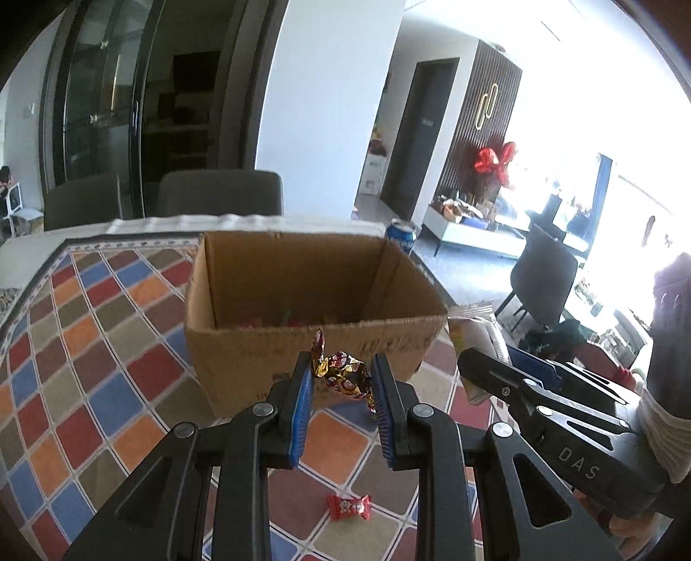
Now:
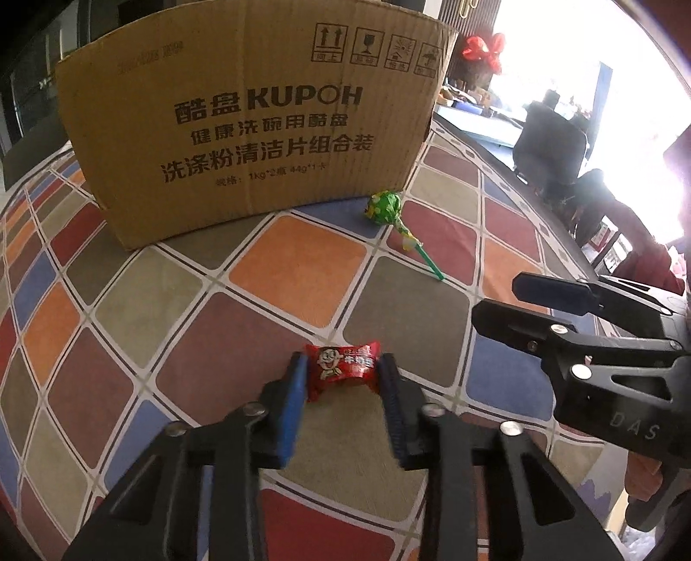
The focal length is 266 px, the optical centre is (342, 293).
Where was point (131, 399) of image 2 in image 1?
hidden
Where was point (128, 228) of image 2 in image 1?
[222, 410]
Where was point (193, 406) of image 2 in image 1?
[272, 516]
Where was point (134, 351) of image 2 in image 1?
hidden
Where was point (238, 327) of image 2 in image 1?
[297, 480]
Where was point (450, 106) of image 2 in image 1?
[459, 222]
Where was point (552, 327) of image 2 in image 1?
moved
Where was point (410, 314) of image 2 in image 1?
[387, 479]
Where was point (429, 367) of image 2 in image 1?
[393, 505]
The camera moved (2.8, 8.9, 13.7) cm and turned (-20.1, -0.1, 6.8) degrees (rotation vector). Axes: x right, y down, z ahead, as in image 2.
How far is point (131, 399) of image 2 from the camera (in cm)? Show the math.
In image 1: hidden, so can't triangulate
Depth by eye ≈ 10.0 cm
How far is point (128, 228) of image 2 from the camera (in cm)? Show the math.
In image 1: (222, 410)
Lens distortion: too large to triangulate
Depth by eye ≈ 12.9 cm
